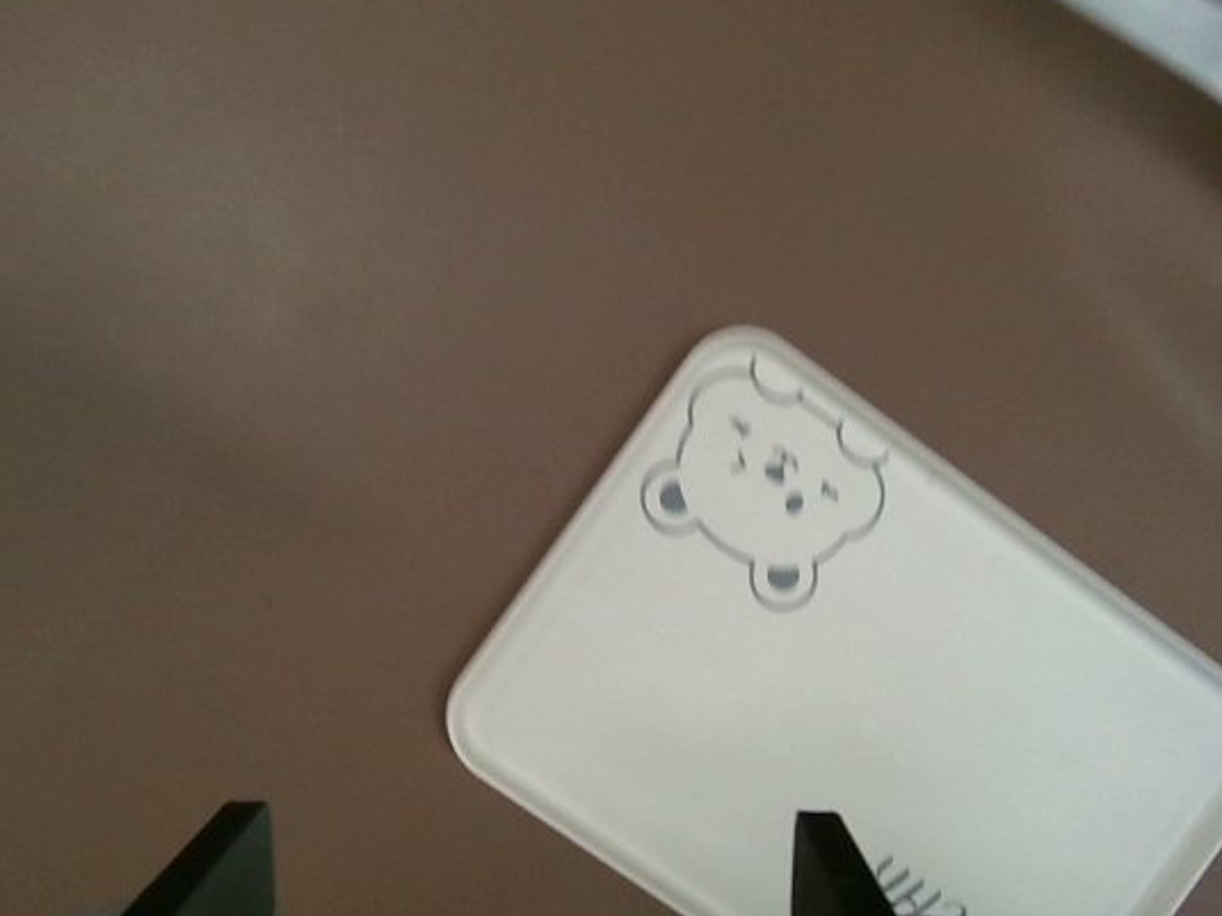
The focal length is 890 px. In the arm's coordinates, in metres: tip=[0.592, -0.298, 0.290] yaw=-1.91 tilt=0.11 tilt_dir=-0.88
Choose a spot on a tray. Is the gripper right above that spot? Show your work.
Tray: at (782, 617)
Going straight down, the gripper lands at: (540, 647)
Offset right in the image: about 0.126 m
Offset up in the image: about 0.013 m
Image right, in the arm's axes = (cos(yaw), sin(yaw)) = (cos(-1.91), sin(-1.91)) = (-0.333, -0.943)
Image up, in the arm's axes = (-sin(yaw), cos(yaw)) = (0.943, -0.333)
Move = offset right * image right + offset up * image up = 0.126 * (-0.333, -0.943) + 0.013 * (0.943, -0.333) = (-0.030, -0.123) m
New position = tip + move = (0.592, -0.298) + (-0.030, -0.123) = (0.562, -0.421) m
Distance to move = sqrt((-0.030)^2 + (-0.123)^2) = 0.127 m
Lined up (within 0.02 m)? 0.127 >= 0.02, so no
